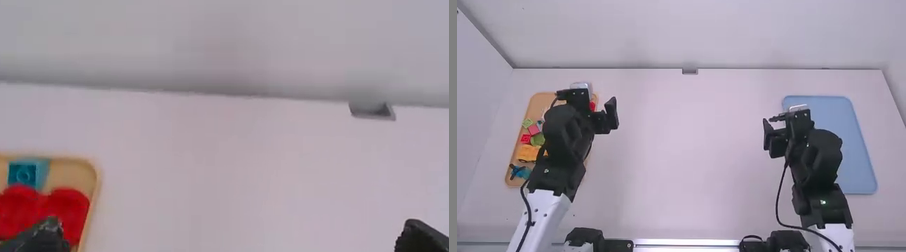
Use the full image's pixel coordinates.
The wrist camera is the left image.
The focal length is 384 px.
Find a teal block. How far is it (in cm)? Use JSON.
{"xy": [26, 173], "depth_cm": 41.0}
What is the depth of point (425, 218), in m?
0.44
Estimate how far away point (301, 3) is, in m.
0.48
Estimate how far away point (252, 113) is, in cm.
53.2
